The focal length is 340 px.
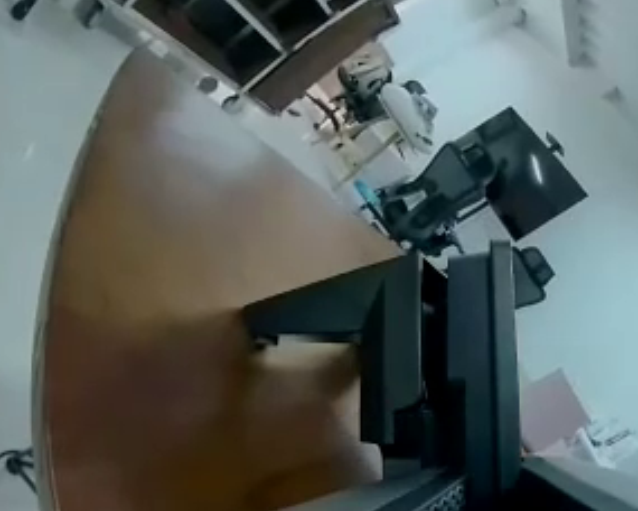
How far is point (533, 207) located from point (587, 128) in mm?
1151

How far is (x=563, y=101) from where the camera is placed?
2.517 m

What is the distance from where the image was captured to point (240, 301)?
16.2cm

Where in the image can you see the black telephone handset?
(482, 370)

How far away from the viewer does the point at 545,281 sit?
1.956 meters

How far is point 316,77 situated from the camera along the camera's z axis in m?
1.794

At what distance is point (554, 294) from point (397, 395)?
8.122 ft

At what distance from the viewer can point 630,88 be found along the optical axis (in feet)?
6.554

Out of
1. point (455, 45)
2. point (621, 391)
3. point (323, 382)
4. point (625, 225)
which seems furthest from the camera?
point (455, 45)

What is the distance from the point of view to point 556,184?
200.9 cm

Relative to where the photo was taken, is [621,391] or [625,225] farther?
[625,225]

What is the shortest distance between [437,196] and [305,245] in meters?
1.948

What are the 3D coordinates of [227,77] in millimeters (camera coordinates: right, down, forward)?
(-492, -846, 1684)

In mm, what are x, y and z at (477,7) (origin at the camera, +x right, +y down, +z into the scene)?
(1581, -3048, 3295)

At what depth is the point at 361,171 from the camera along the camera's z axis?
2986 millimetres

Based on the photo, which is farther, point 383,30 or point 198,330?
point 383,30

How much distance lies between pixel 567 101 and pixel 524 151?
1004 mm

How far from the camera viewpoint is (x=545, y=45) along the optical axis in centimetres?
287.0
